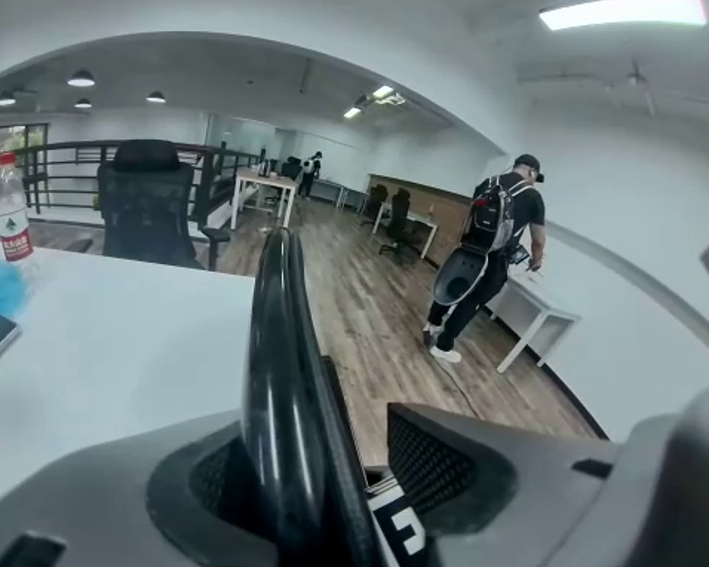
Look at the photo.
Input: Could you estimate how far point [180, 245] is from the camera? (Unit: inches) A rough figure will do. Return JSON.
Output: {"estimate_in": 42}
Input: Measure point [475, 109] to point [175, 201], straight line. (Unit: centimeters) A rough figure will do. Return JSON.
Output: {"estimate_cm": 343}
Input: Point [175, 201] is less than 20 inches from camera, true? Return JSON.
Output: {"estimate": false}
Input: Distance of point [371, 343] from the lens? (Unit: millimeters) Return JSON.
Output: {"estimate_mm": 1673}
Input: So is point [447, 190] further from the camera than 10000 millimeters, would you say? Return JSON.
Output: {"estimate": false}
